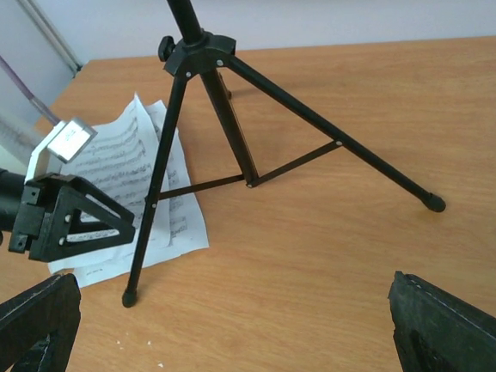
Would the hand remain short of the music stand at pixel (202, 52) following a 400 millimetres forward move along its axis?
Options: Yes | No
No

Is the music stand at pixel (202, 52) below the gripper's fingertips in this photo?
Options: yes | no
no

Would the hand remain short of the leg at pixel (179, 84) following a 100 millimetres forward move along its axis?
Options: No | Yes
Yes

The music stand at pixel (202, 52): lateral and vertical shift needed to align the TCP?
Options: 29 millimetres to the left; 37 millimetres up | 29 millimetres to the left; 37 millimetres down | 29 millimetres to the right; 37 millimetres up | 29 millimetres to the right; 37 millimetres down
29 millimetres to the left; 37 millimetres up

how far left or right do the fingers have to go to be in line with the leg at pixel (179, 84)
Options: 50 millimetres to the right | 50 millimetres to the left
50 millimetres to the left

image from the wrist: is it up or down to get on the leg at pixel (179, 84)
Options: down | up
up

